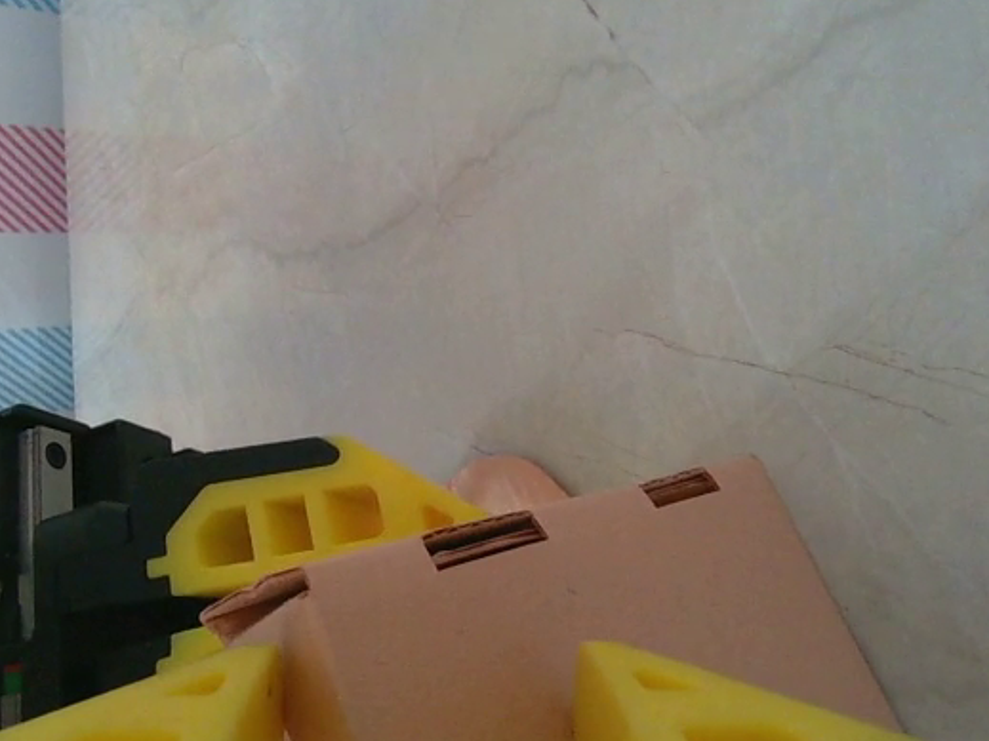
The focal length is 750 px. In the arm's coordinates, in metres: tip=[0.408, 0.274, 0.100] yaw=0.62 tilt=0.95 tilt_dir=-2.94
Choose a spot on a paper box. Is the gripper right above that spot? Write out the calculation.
Paper box: pixel (580, 580)
Where the gripper would land: (779, 541)
Error right in the image: about 0.002 m
Error up in the image: about 0.008 m, ignoring height (the point only appears below the landing spot because of the viewpoint)
Image right, in the arm's axes = (cos(yaw), sin(yaw)) = (cos(0.62), sin(0.62)) = (0.814, 0.581)
Image up, in the arm's axes = (-sin(yaw), cos(yaw)) = (-0.581, 0.814)
Move = error right * image right + error up * image up = 0.002 * (0.814, 0.581) + 0.008 * (-0.581, 0.814) = (-0.003, 0.008) m
New position = tip + move = (0.408, 0.274) + (-0.003, 0.008) = (0.405, 0.282) m
Distance to move = sqrt((-0.003)^2 + 0.008^2) = 0.009 m
Lined up (within 0.02 m)? 0.009 < 0.02, so yes
